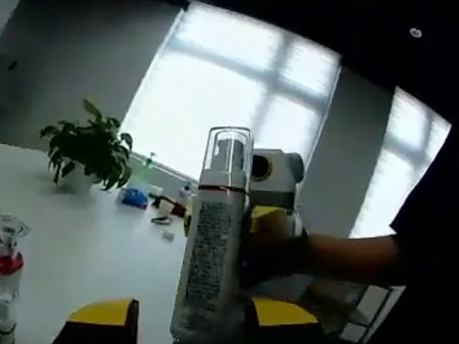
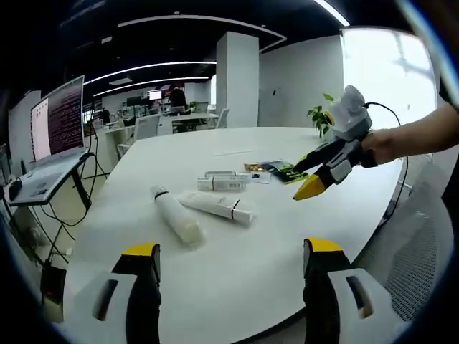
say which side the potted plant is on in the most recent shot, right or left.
right

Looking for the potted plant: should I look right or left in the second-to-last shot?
left

